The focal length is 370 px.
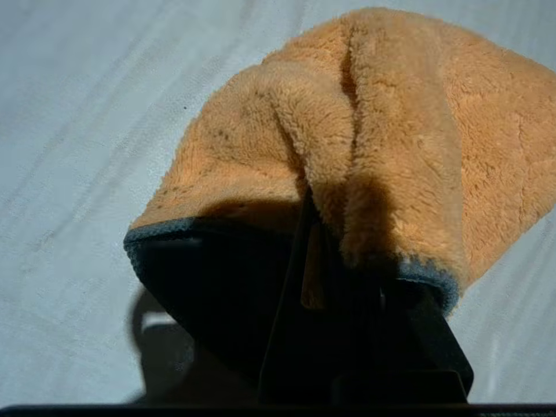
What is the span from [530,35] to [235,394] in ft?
0.723

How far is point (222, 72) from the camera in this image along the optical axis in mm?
165

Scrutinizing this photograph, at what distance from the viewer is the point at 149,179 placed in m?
0.159

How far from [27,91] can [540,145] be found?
210mm

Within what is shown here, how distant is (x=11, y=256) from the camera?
0.503 ft

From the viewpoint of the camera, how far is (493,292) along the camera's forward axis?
0.163m

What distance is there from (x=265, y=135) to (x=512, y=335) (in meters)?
0.144

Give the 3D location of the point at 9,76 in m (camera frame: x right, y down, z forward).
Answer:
(-0.107, -0.053, 0.160)

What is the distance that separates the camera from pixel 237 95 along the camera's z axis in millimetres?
138

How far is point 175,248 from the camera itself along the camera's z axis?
0.446ft

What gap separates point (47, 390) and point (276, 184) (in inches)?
4.63

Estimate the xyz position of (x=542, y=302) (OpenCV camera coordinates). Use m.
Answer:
(0.125, 0.044, 0.164)

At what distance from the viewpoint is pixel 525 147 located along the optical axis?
14.2 cm

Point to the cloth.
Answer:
(383, 145)

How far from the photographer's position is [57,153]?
158 millimetres
